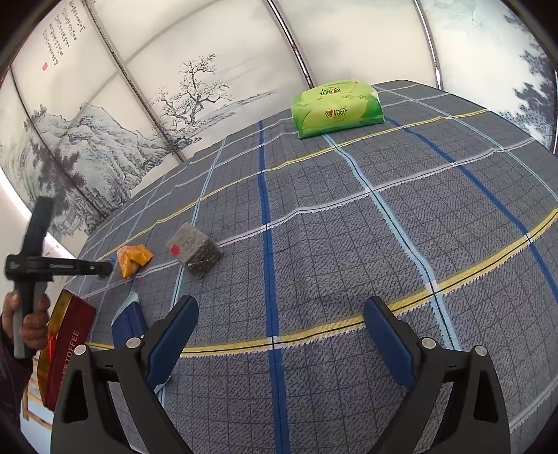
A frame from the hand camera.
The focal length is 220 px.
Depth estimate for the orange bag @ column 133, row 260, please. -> 9.5 inches
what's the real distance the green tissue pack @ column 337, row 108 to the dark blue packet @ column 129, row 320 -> 14.5 inches
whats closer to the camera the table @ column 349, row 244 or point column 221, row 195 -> the table @ column 349, row 244
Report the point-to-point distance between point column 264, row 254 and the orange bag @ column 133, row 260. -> 7.7 inches
